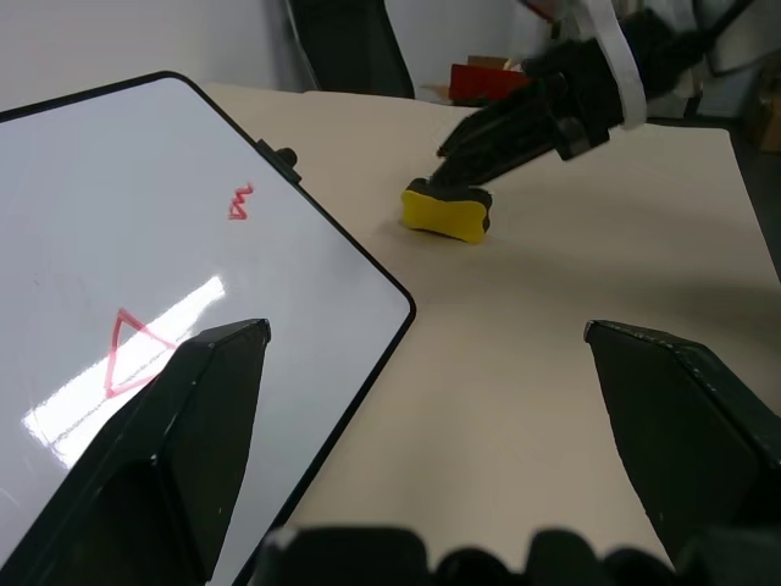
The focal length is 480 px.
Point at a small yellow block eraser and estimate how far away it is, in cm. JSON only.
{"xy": [448, 211], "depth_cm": 35.9}
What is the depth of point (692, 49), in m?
0.232
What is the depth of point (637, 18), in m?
0.233
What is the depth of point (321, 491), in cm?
20.5
